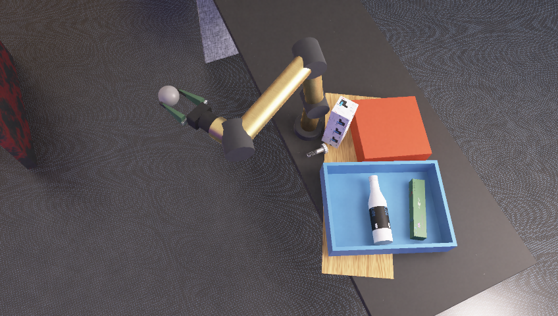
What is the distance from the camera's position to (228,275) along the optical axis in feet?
6.778

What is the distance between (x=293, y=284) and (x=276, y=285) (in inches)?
3.40

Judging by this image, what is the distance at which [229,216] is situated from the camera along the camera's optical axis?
2.195 metres

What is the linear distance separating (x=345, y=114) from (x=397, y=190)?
1.134 feet

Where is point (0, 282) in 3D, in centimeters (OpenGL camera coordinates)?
(-129.4, -57.9, -198.1)

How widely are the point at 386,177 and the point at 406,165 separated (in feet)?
0.276

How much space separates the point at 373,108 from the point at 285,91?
0.519 metres

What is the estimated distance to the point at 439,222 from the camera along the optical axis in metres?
1.440

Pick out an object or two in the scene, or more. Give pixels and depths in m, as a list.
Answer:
- bolt (320,150): 1.516 m
- box (389,130): 1.502 m
- bottle (379,214): 1.389 m

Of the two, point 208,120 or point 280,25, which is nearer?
point 208,120

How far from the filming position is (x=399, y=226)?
1.439m

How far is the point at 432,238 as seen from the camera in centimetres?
142.8

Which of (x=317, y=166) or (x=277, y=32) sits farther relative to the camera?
(x=277, y=32)

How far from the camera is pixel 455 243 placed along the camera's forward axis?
4.433ft

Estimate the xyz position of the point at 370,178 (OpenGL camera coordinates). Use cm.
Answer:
(31.3, -7.1, -146.7)

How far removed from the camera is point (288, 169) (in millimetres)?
2332

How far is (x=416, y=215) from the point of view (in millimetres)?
1419

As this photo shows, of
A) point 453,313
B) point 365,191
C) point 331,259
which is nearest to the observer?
point 331,259
